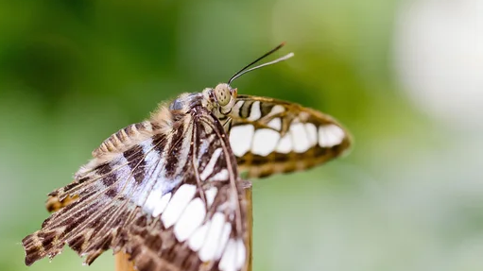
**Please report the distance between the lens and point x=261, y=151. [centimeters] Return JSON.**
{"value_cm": 23.7}

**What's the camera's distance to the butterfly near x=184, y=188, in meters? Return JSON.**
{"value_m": 0.190}

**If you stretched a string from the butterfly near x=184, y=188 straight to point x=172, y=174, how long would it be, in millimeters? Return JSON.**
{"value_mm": 7}

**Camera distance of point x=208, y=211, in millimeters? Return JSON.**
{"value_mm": 181}

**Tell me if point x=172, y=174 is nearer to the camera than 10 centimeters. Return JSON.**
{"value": false}

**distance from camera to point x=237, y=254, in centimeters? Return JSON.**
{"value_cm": 16.5}

